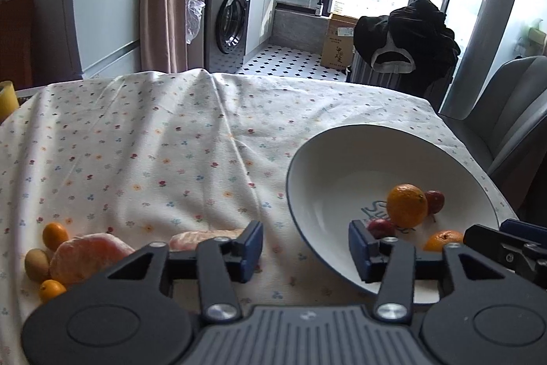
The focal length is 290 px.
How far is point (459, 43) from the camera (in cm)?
129.7
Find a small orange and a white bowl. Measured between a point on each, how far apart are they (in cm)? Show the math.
Small orange: pixel (406, 203), depth ~ 24.2 cm
White bowl: pixel (341, 176), depth ~ 29.1 cm
Difference in the image plane ~ 5.6 cm
Depth difference = 29.1 - 24.2 = 4.9 cm
Straight-line distance = sqrt(difference in the image plane**2 + depth difference**2) = sqrt(5.6**2 + 4.9**2) = 7.4 cm
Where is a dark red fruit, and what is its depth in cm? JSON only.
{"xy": [434, 197], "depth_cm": 26.5}
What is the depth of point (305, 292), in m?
0.20
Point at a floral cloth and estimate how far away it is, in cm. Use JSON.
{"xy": [144, 158], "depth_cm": 26.8}
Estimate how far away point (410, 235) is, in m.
0.25
